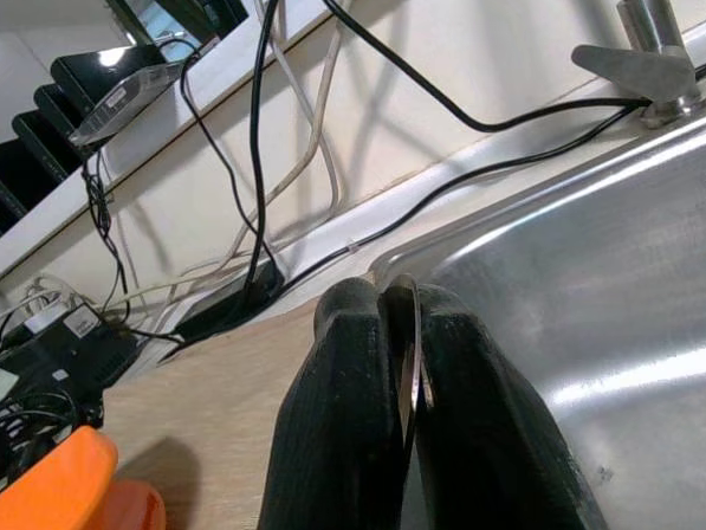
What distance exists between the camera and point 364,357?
2.59 inches

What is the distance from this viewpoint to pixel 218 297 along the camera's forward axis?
1.827 feet

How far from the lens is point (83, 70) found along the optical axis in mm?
558

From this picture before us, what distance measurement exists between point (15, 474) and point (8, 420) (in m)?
0.084

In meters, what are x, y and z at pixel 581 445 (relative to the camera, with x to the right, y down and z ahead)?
(0.181, 0.143, 0.373)

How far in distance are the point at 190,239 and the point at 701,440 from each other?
53.7 centimetres

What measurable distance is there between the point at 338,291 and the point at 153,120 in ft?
1.538

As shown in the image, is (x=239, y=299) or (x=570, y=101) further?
(x=239, y=299)

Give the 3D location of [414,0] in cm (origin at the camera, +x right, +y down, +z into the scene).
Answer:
(5.2, -22.3, 39.2)

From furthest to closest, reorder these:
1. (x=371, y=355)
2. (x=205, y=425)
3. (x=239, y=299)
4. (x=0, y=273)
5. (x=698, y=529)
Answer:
(x=0, y=273) → (x=239, y=299) → (x=205, y=425) → (x=698, y=529) → (x=371, y=355)

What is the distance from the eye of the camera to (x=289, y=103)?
458 mm

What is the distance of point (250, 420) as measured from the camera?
32.2 cm

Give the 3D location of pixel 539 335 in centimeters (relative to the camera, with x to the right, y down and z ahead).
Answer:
(15.3, 5.7, 38.5)

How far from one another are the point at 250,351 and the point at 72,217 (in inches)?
14.12

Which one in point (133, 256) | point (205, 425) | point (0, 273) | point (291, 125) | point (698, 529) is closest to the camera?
point (698, 529)

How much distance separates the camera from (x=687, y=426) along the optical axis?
1.115 feet

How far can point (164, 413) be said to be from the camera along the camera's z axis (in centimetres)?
43.1

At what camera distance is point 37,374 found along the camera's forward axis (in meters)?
0.603

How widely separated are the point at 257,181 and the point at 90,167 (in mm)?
246

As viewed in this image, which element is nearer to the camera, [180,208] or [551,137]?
[551,137]

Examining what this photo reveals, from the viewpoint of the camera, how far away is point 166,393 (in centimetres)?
46.6

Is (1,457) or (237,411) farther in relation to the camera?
(1,457)

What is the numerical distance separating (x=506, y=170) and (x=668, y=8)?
16.3 centimetres
